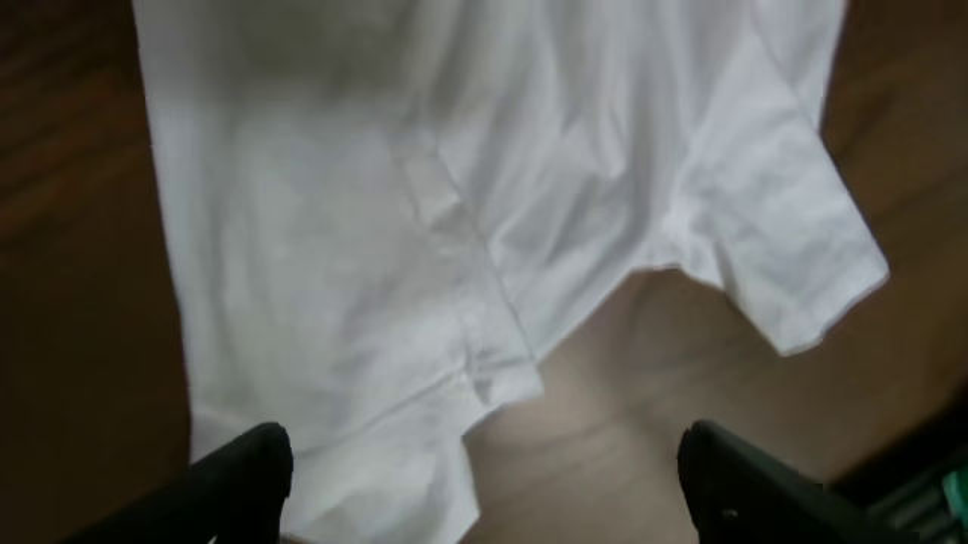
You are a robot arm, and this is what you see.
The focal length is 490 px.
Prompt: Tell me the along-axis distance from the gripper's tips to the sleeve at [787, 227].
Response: 180 mm

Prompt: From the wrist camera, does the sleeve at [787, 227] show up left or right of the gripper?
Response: right

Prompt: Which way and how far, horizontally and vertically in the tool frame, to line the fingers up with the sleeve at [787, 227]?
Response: right by 164 mm, down by 23 mm

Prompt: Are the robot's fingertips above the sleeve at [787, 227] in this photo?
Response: no

